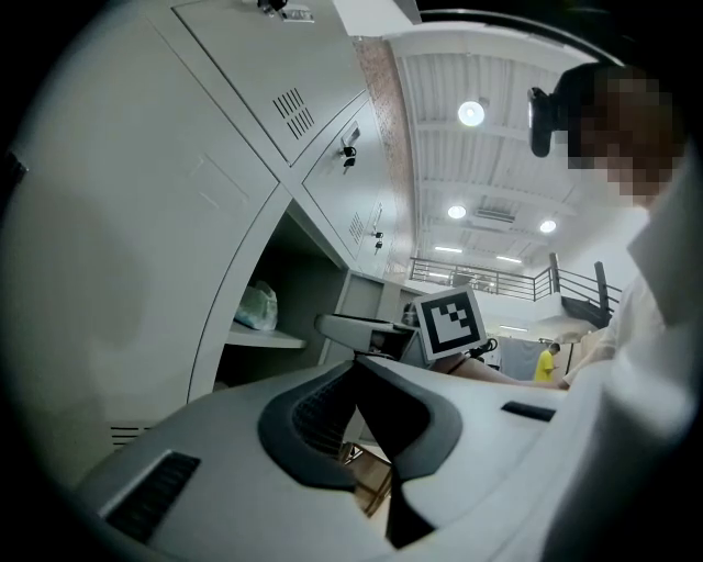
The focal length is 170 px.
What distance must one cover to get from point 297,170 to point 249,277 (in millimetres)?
166

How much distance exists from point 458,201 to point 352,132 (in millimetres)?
5382

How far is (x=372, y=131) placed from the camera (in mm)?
410

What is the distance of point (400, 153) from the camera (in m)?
2.384

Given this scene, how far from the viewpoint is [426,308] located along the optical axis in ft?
0.513

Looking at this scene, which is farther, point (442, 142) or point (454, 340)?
point (442, 142)

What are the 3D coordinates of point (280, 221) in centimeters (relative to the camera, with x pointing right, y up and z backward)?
(-13.6, 11.1, -28.5)

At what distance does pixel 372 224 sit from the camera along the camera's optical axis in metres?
0.538

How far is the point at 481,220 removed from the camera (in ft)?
13.914

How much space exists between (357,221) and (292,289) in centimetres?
27.1

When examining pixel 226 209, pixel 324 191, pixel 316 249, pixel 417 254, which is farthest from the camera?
pixel 417 254

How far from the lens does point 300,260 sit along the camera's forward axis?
0.499 m

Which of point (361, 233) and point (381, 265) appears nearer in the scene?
point (361, 233)

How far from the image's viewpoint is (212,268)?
0.138 meters

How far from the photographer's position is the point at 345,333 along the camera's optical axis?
7.95 inches

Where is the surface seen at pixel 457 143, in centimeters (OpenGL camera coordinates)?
(241.6, 320.5, -281.5)

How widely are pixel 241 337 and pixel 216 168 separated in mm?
235
